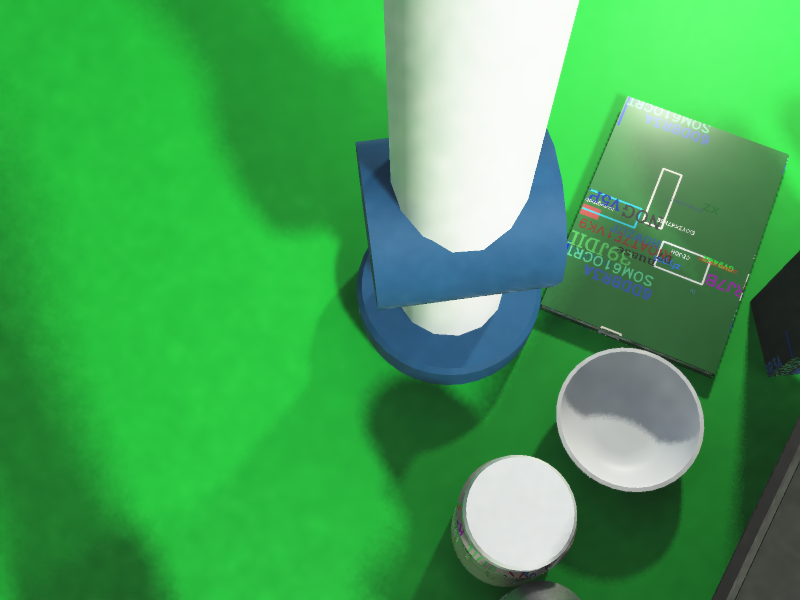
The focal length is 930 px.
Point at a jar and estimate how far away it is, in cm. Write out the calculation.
Position in the image: (513, 520)
Edge pixels: (457, 502), (572, 541)
Span in pixels = sqrt((572 - 457)**2 + (541 - 502)**2) = 121 px
True span ~ 7.6 cm
Distance from the camera = focal length * true span / span in pixels = 930 * 7.6 / 121 = 58.4 cm
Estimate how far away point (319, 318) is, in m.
0.737
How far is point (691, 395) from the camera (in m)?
0.682
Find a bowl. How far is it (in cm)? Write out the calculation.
Position in the image: (630, 420)
Edge pixels: (556, 420), (703, 420)
Span in pixels = 703 - 556 = 147 px
True span ~ 10.6 cm
Distance from the camera = focal length * true span / span in pixels = 930 * 10.6 / 147 = 67.1 cm
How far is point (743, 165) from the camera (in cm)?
76.9
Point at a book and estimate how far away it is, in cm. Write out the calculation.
Position in the image: (668, 236)
Edge pixels: (584, 200), (751, 267)
Span in pixels = sqrt((751 - 584)**2 + (267 - 200)**2) = 180 px
True span ~ 14.1 cm
Distance from the camera = focal length * true span / span in pixels = 930 * 14.1 / 180 = 72.8 cm
